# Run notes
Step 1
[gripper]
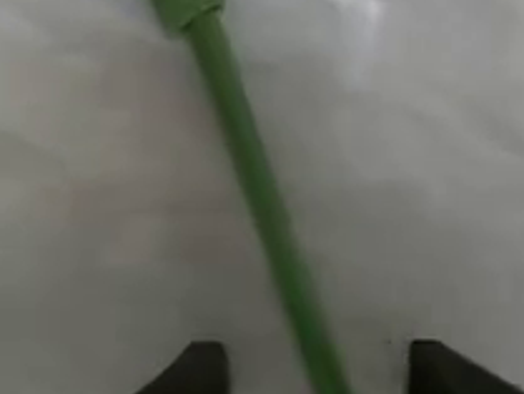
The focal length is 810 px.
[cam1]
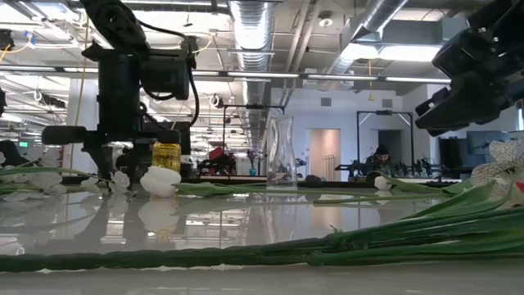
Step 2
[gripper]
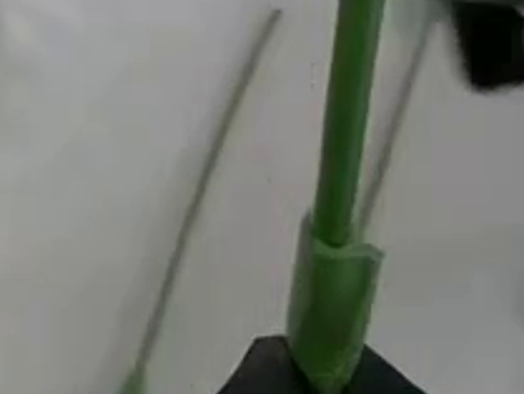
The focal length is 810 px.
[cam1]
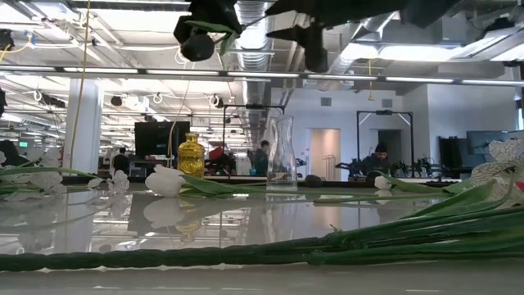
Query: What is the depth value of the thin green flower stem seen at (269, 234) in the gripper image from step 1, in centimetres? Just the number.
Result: 9.3
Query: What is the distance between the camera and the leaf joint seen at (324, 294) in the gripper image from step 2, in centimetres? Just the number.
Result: 8.8
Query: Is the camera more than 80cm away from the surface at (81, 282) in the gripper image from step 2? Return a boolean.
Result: false
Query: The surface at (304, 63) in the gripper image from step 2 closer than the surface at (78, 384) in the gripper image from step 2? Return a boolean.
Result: false
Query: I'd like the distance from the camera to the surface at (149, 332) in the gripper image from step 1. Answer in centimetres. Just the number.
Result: 9.4
